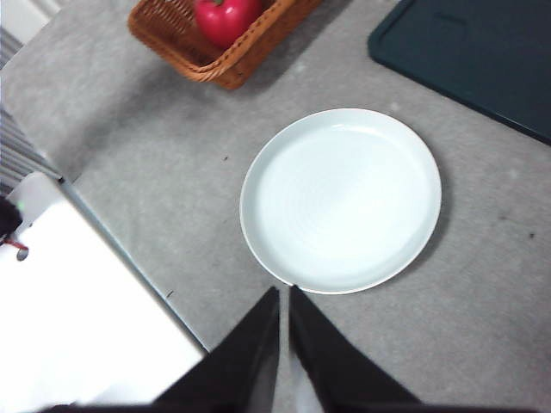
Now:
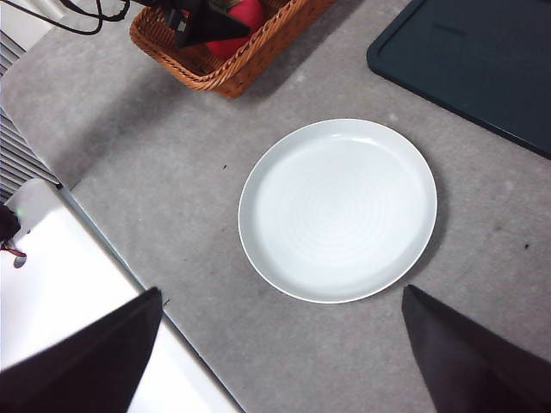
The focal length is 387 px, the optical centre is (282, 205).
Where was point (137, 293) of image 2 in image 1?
[140, 286]
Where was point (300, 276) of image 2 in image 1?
[302, 267]
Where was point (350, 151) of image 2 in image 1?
[352, 141]
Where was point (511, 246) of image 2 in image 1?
[516, 235]
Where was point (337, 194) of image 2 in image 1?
[339, 184]
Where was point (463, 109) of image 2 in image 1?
[466, 97]
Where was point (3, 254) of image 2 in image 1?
[5, 247]
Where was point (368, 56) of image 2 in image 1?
[368, 45]
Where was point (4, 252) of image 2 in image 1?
[7, 245]
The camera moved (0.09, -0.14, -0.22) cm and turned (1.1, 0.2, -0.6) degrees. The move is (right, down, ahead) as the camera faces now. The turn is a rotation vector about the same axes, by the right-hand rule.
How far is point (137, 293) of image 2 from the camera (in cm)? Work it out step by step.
Match in image 1: (140, 286)
Lens distortion: small
Corrected for the turn = (140, 286) rotated by (-1.1, -0.2, 0.6) degrees = (137, 292)
Parallax in y = 292 - 293 = -1 px, too small to triangulate
Depth by eye ≈ 41.6 cm
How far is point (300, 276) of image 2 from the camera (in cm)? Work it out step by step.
Match in image 1: (302, 267)
Lens distortion: small
Corrected for the turn = (302, 267) rotated by (-1.1, -0.2, 0.6) degrees = (300, 275)
Parallax in y = 275 - 276 = -1 px, too small to triangulate
Depth by eye ≈ 35.9 cm
